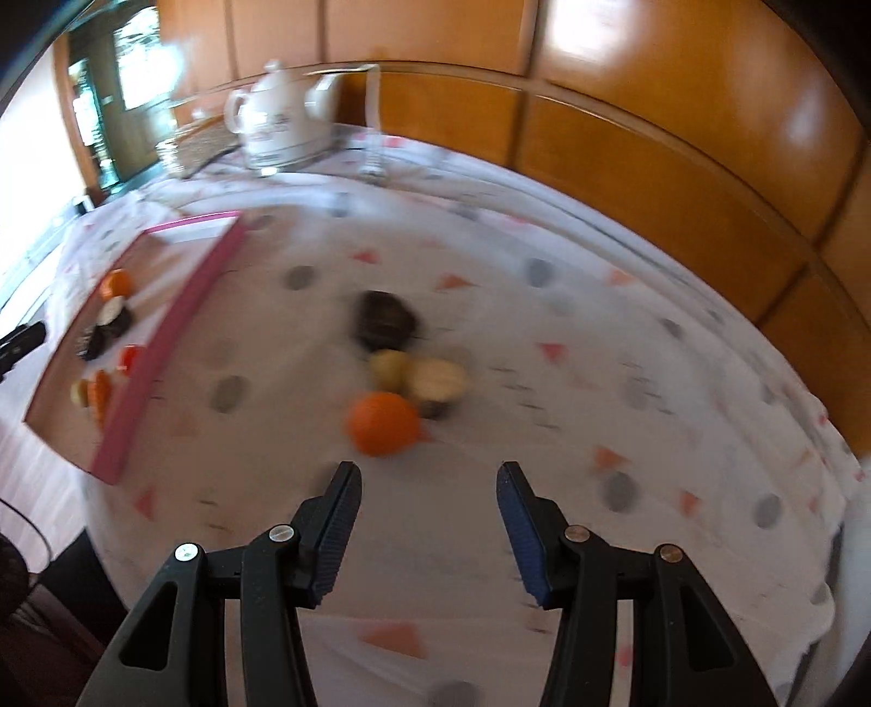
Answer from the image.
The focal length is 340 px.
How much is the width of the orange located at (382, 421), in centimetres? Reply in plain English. For the orange located at (382, 421), the width is 4 cm.
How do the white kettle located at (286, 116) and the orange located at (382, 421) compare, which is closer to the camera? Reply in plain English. Looking at the white kettle located at (286, 116) and the orange located at (382, 421), what sits nearer the lens is the orange.
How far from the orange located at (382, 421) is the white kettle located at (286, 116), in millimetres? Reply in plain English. The distance from the white kettle located at (286, 116) to the orange located at (382, 421) is 470 mm.
